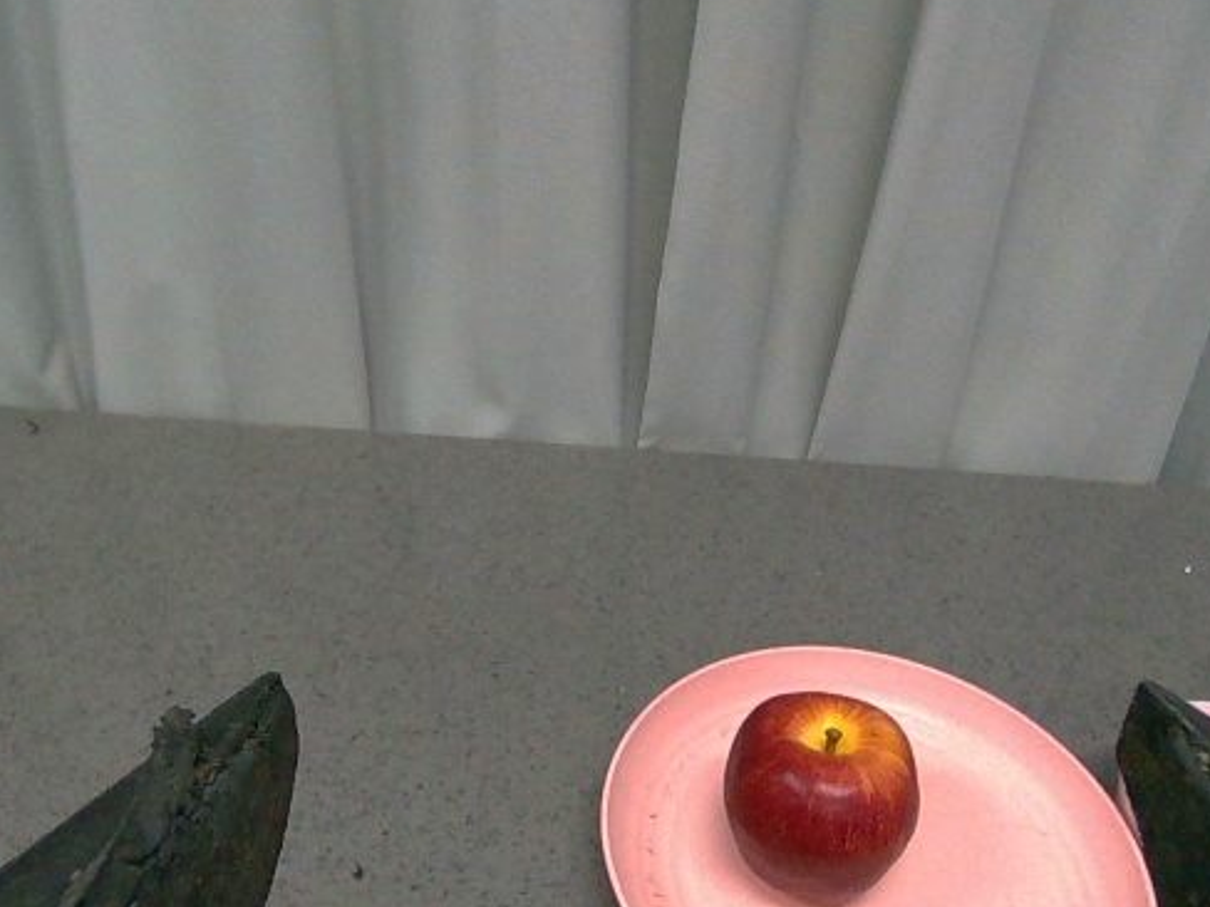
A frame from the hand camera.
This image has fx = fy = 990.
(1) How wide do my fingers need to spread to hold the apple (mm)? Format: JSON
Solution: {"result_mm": 75}
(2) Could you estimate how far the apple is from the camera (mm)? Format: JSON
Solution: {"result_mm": 376}
